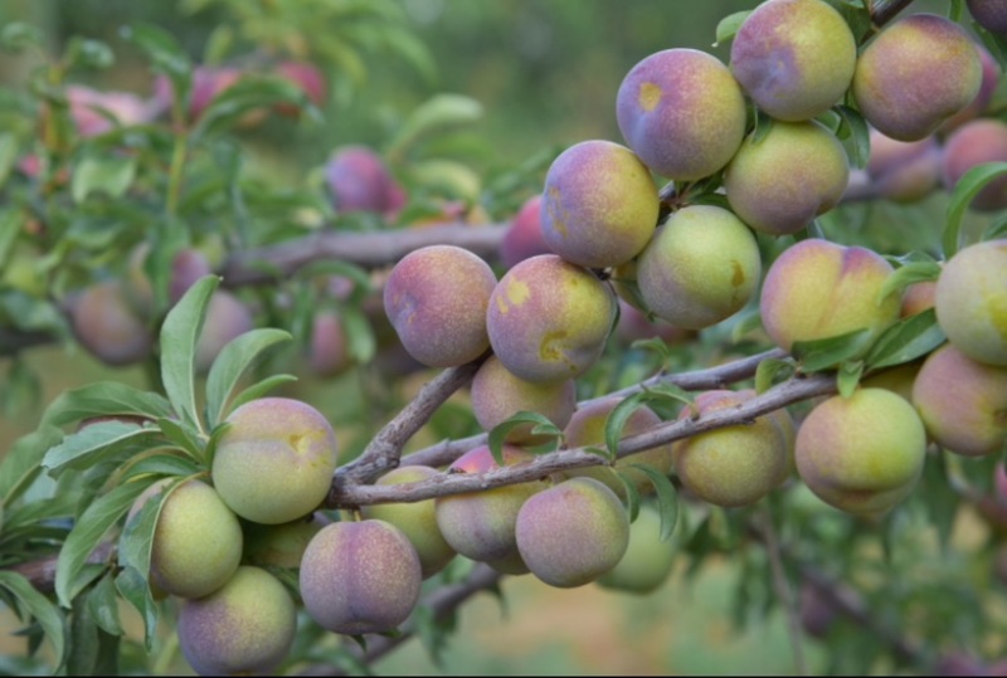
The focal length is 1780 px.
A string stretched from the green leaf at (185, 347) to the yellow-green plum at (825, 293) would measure 248 mm.
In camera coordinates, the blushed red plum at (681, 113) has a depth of 584 mm.
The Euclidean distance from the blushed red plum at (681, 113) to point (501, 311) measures 88 mm.
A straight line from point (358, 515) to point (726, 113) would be 193 mm long.
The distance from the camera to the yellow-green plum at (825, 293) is 585 mm.
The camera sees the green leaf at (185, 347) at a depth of 683 mm.
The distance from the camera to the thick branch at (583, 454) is 610 mm.
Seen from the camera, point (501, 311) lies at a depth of 596 mm.
